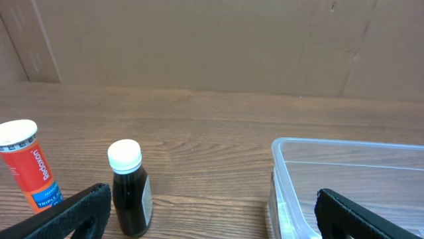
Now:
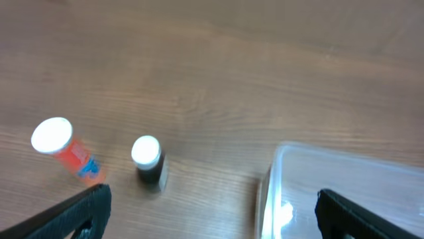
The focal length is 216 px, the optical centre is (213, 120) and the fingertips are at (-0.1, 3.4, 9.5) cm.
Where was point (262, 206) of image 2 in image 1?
[276, 227]
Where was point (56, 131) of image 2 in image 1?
[19, 128]
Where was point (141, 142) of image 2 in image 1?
[118, 143]
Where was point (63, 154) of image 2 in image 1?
[22, 153]
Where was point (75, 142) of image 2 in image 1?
[38, 146]
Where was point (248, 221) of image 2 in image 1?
out of view
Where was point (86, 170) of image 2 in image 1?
[47, 194]
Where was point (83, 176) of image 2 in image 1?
[43, 204]
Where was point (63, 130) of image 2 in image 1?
[27, 126]
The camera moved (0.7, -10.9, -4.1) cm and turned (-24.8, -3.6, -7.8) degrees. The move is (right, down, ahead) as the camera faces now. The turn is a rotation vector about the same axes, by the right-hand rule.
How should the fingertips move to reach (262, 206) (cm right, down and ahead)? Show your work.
In image 1: (276, 227)
Lens distortion: small
Without the rotation = (276, 227) rotated by (24.8, 3.6, 7.8) degrees = (275, 134)
Disparity in y = 134 - 206 = -72 px
Pixels from centre = 134 - 120 = 14 px
Depth = (focal length × move down - pixels from centre × move ahead) / disparity = (216 × (-10.9) - 14 × (-4.1)) / (-72) = (-2354.4 - (-57.4)) / (-72) = -2297 / (-72) = 31.9 cm
Right of the camera ≈ 7.4 cm
Down from the camera ≈ 12.7 cm
Offset = (right, down, depth) - fingertips = (7.4, 12.7, 31.9) - (-0.1, 3.4, 9.5) = (7.5, 9.3, 22.4) cm
Would the fingertips close on that exact spot? no
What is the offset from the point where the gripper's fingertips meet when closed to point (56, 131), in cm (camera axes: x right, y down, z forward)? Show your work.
In image 1: (19, 128)
Lens distortion: small
Without the rotation = (19, 128) rotated by (24.8, 3.6, 7.8) degrees = (30, 4)
Disparity in y = 4 - 131 = -127 px
Pixels from centre = 4 - 120 = -116 px
Depth = (focal length × move down - pixels from centre × move ahead) / disparity = (216 × (-10.9) - (-116) × (-4.1)) / (-127) = (-2354.4 - 475.6) / (-127) = -2830 / (-127) = 22.3 cm
Right of the camera ≈ -16.4 cm
Down from the camera ≈ 1.2 cm
Offset = (right, down, depth) - fingertips = (-16.4, 1.2, 22.3) - (-0.1, 3.4, 9.5) = (-16.3, -2.2, 12.8) cm
Would the fingertips close on that exact spot? no
